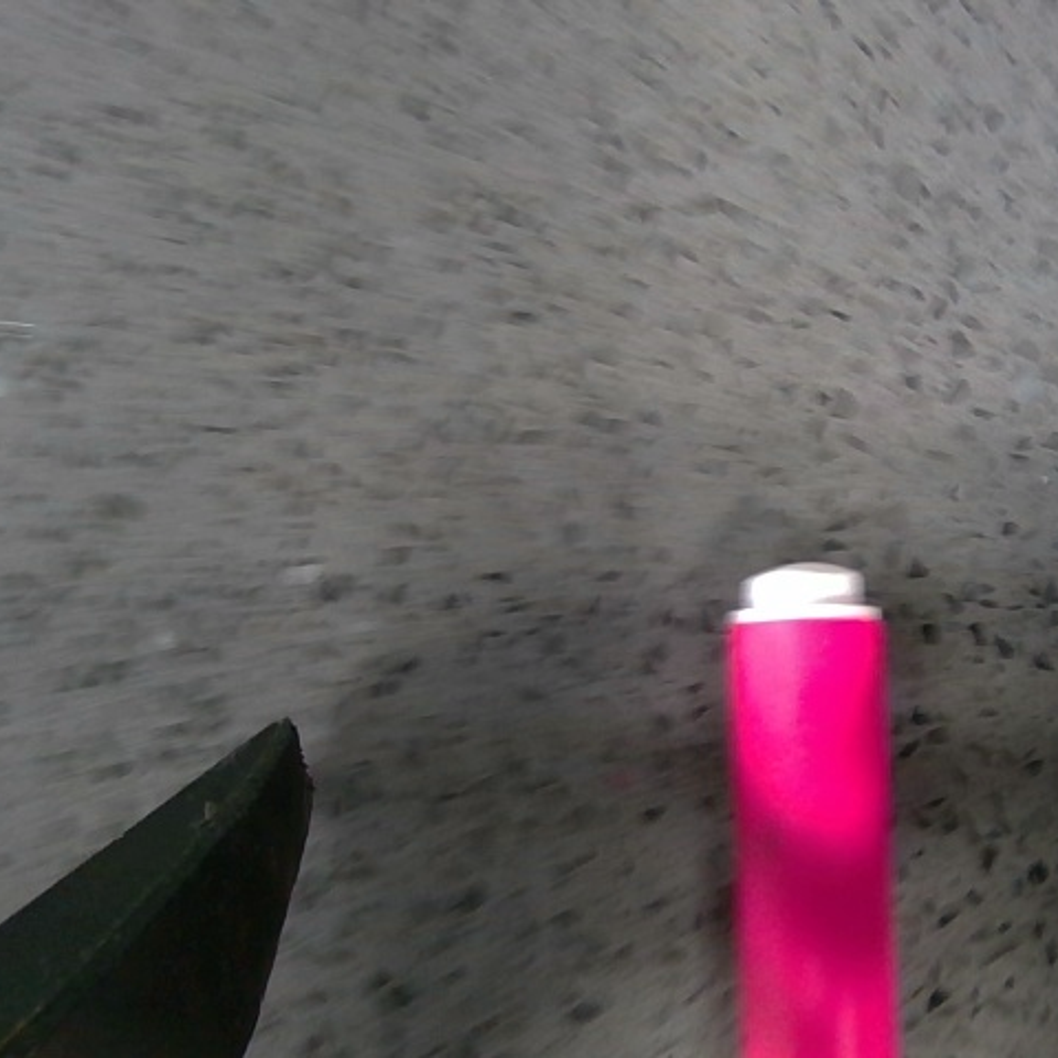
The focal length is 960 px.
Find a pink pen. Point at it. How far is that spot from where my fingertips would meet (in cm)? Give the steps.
Where the fingertips would meet: pixel (685, 768), depth ≈ 10.0 cm
Pink pen: pixel (810, 728), depth ≈ 9.5 cm
Forward = object depth − fingertip depth = 9.5 − 10.0 = -0.5 cm
Right of the fingertips ≈ 1.2 cm
Down from the fingertips ≈ -0.5 cm
Straight-line distance = √(forward² + right² + down²) = √((-0.5)² + 1.2² + (-0.5)²) = 1.4 cm
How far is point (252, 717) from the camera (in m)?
0.110
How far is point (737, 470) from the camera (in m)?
0.112
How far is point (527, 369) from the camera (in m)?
0.116
